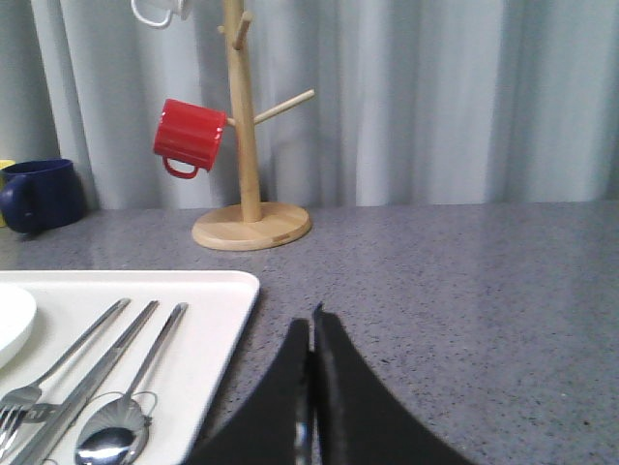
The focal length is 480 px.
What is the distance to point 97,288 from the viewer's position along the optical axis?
470 millimetres

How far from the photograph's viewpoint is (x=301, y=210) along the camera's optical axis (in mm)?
626

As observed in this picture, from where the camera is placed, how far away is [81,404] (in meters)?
0.317

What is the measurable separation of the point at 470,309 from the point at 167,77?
1.598 ft

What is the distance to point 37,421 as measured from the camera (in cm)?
30.6

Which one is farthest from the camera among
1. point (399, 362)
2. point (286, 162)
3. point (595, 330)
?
point (286, 162)

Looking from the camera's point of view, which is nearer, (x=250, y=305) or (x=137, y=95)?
(x=250, y=305)

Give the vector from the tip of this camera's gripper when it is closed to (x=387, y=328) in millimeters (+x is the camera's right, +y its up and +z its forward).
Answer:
(62, -54, 266)

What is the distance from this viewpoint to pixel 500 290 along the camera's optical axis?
434mm

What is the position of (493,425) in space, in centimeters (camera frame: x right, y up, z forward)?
(11.0, -12.0, 28.3)

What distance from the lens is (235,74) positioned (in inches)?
21.05

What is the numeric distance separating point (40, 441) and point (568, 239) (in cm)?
52.2

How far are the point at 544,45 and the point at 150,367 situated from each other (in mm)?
579

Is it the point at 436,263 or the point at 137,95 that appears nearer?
the point at 436,263

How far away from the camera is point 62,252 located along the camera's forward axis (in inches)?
22.29

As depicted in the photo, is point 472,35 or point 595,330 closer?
point 595,330

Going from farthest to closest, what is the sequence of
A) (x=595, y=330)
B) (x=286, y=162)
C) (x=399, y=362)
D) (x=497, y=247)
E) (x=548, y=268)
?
(x=286, y=162) > (x=497, y=247) > (x=548, y=268) > (x=595, y=330) > (x=399, y=362)

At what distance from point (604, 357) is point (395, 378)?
14.9cm

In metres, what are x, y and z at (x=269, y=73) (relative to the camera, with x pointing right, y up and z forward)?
(-0.049, 0.196, 0.634)

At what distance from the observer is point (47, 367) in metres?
0.358

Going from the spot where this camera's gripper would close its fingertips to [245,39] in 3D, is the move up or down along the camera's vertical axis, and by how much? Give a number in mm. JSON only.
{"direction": "up", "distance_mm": 225}

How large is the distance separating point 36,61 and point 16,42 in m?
0.034

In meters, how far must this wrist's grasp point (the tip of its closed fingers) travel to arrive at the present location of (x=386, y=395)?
0.039

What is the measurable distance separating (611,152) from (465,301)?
1.206 ft

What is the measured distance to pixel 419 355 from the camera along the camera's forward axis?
1.146 feet

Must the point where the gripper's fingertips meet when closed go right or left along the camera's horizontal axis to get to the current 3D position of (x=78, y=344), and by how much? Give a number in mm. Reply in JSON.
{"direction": "left", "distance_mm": 178}

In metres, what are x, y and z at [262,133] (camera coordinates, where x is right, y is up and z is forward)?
(-0.061, 0.123, 0.664)
